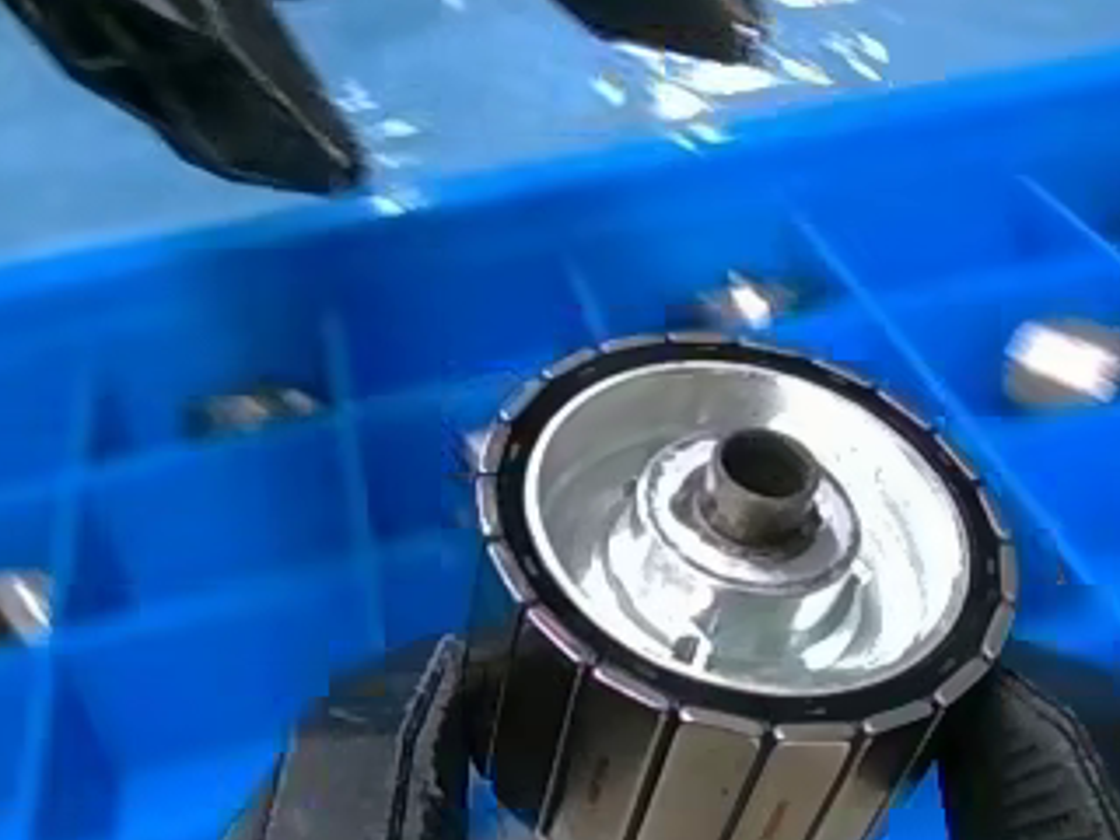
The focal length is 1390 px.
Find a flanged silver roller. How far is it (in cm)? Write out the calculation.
Position in the image: (750, 579)
Opposite edges: (477, 619), (1009, 619)
Span in pixels = 1009 - 477 = 532 px
True span ≈ 3.5 cm
Depth = focal length · true span / span in pixels = 1390 · 3.5 / 532 = 9.1 cm
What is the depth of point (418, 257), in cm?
29.7
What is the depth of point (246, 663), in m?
0.23
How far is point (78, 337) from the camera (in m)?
0.29
